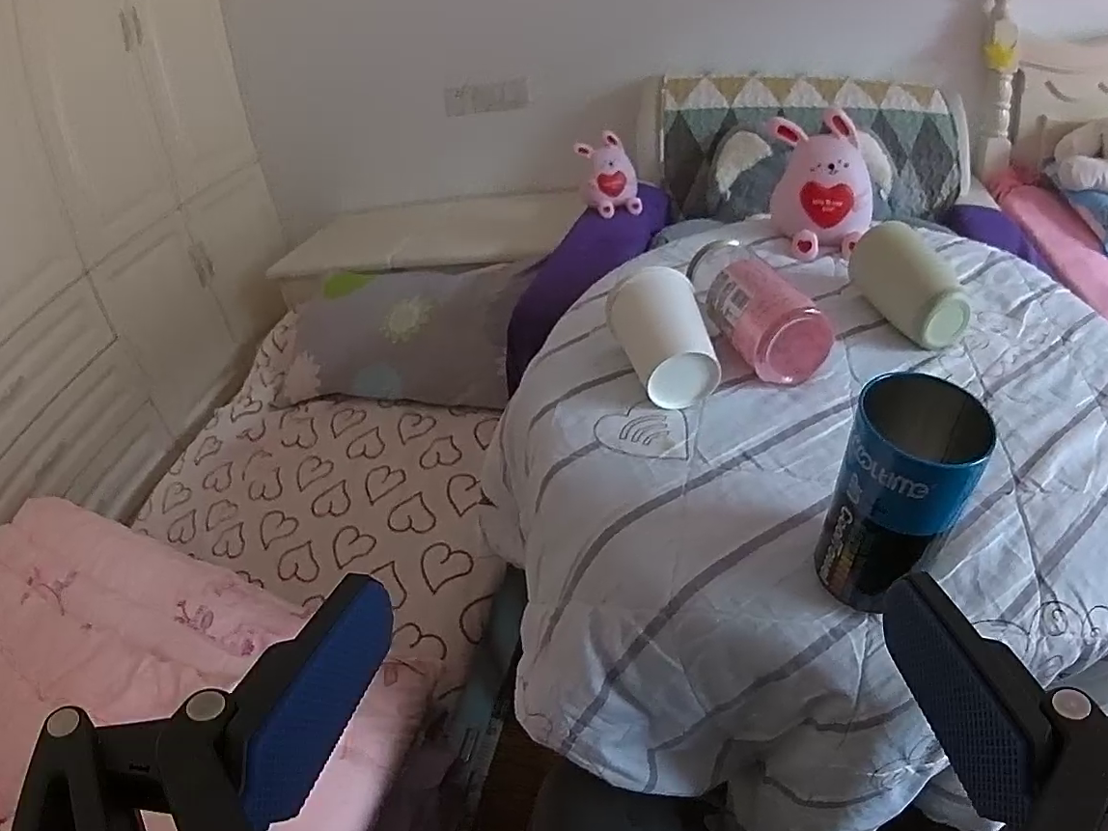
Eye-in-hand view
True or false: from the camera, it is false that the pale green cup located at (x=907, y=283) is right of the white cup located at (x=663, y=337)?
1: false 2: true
1

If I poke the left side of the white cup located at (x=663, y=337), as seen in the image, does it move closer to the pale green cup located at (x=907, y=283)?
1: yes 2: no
1

